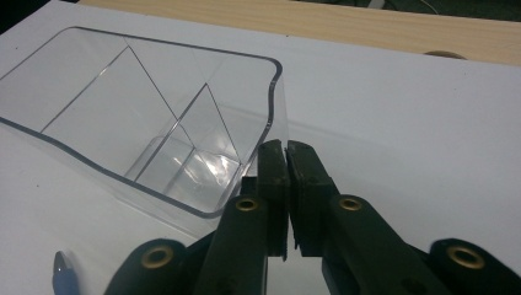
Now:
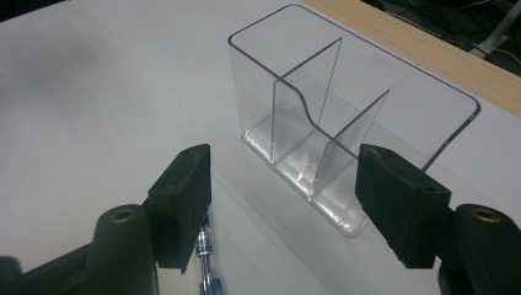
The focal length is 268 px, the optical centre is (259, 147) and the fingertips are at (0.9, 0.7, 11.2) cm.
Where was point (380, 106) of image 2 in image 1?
[211, 95]
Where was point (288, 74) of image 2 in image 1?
[49, 124]
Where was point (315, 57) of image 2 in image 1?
[93, 81]
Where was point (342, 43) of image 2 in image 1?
[134, 49]
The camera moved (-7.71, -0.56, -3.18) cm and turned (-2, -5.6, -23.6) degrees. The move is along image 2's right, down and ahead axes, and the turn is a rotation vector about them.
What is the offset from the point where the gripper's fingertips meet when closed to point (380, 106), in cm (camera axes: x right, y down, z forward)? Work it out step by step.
Match in image 1: (211, 95)
Lens distortion: small
With the camera's turn undone = (211, 95) rotated by (2, 5.6, 23.6) degrees = (263, 76)
Disparity in x = 263 − 380 = -117 px
Pixels from centre = 263 − 259 = 4 px
Depth = (focal length × move right − pixels from centre × move ahead) ÷ disparity = (268 × (-7.71) − 4 × (-3.18)) ÷ (-117) = (-2066.28 − (-12.72)) ÷ (-117) = -2053.56 ÷ (-117) = 17.6 cm
Right of the camera = (x − centre x) × depth ÷ focal length = (380 − 259) × 17.6 ÷ 268 = 7.9 cm
Down from the camera = (y − centre y) × depth ÷ focal length = (106 − 147) × 17.6 ÷ 268 = -2.7 cm
From the fingertips = (right, down, depth) − fingertips = (7.9, -2.7, 17.6) − (0.9, 0.7, 11.2) = (7.0, -3.4, 6.4) cm
If I closed now, would that point be between the fingertips? no
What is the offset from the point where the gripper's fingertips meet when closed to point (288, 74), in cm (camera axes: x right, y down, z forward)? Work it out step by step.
Match in image 1: (49, 124)
Lens distortion: small
With the camera's turn undone = (49, 124) rotated by (2, 5.6, 23.6) degrees = (113, 44)
Disparity in x = 113 − 288 = -175 px
Pixels from centre = 113 − 259 = -146 px
Depth = (focal length × move right − pixels from centre × move ahead) ÷ disparity = (268 × (-7.71) − (-146) × (-3.18)) ÷ (-175) = (-2066.28 − 464.28) ÷ (-175) = -2530.56 ÷ (-175) = 14.5 cm
Right of the camera = (x − centre x) × depth ÷ focal length = (288 − 259) × 14.5 ÷ 268 = 1.6 cm
Down from the camera = (y − centre y) × depth ÷ focal length = (74 − 147) × 14.5 ÷ 268 = -3.9 cm
From the fingertips = (right, down, depth) − fingertips = (1.6, -3.9, 14.5) − (0.9, 0.7, 11.2) = (0.7, -4.6, 3.3) cm
If I closed now, would that point be between the fingertips? no
